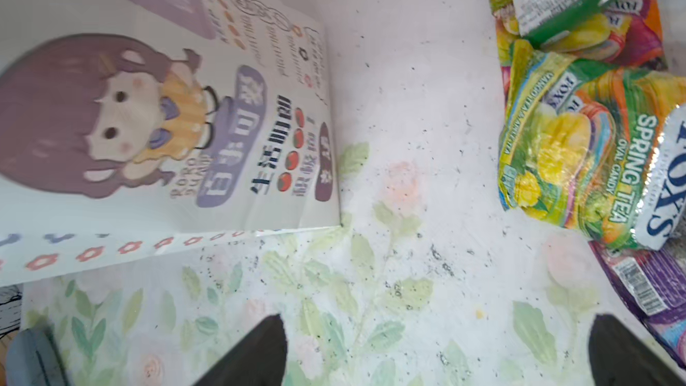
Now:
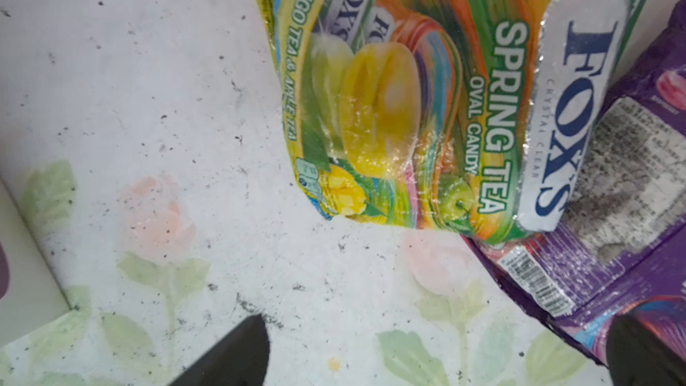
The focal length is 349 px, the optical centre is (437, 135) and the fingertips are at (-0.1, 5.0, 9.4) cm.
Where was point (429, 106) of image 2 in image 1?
[592, 149]
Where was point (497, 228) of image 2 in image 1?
[618, 236]
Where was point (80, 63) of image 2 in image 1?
[392, 95]
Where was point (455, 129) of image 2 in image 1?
[605, 165]
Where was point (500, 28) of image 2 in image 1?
[641, 117]
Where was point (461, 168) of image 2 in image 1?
[603, 188]
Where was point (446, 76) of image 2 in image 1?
[605, 136]
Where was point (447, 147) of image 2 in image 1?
[598, 174]
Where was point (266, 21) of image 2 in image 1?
[511, 92]
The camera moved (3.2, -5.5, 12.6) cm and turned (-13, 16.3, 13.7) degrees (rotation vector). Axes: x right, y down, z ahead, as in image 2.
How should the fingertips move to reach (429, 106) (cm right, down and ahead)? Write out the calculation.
In image 1: (592, 149)
Lens distortion: small
Corrected for the turn = (592, 149) rotated by (13, -16.3, -13.7) degrees = (477, 47)
Shift in y = 47 − 106 = -59 px
Pixels from centre = 47 − 135 = -88 px
Depth = (focal length × move down − pixels from centre × move ahead) ÷ shift = (349 × (-5.5) − (-88) × 12.6) ÷ (-59) = (-1919.5 − (-1108.8)) ÷ (-59) = -810.7 ÷ (-59) = 13.7 cm
Right of the camera = (x − centre x) × depth ÷ focal length = (429 − 437) × 13.7 ÷ 349 = -0.3 cm
Down from the camera = (y − centre y) × depth ÷ focal length = (106 − 135) × 13.7 ÷ 349 = -1.1 cm
From the fingertips = (right, down, depth) − fingertips = (-0.3, -1.1, 13.7) − (-0.1, 5.0, 9.4) = (-0.2, -6.1, 4.3) cm
Between the fingers? no
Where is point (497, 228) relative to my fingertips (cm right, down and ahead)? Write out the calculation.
In image 1: (618, 236)
Lens distortion: small
Corrected for the turn = (618, 236) rotated by (13, -16.3, -13.7) degrees = (510, 120)
Shift in y = 120 − 228 = -108 px
Pixels from centre = 120 − 135 = -15 px
Depth = (focal length × move down − pixels from centre × move ahead) ÷ shift = (349 × (-5.5) − (-15) × 12.6) ÷ (-108) = (-1919.5 − (-189)) ÷ (-108) = -1730.5 ÷ (-108) = 16.0 cm
Right of the camera ≈ 2.8 cm
Down from the camera ≈ 4.0 cm
From the fingertips = (right, down, depth) − fingertips = (2.8, 4.0, 16.0) − (-0.1, 5.0, 9.4) = (2.9, -1.0, 6.6) cm
Between the fingers? no
